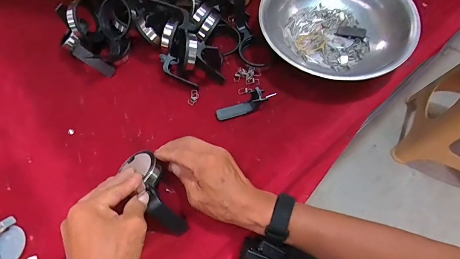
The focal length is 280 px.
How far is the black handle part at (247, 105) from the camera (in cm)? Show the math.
Edges: (225, 120), (272, 93)
True size ≈ 8.8 cm
Size in the image = √((272 − 225)² + (120 − 93)²) = 54 px
Depth = focal length × true size ÷ size in the image = 280 × 8.8 ÷ 54 = 45.6 cm
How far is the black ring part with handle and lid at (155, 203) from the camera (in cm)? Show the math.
Edges: (132, 155), (185, 232)
True size ≈ 12.7 cm
Size in the image = √((185 − 132)² + (232 − 155)²) = 93 px
Depth = focal length × true size ÷ size in the image = 280 × 12.7 ÷ 93 = 38.2 cm
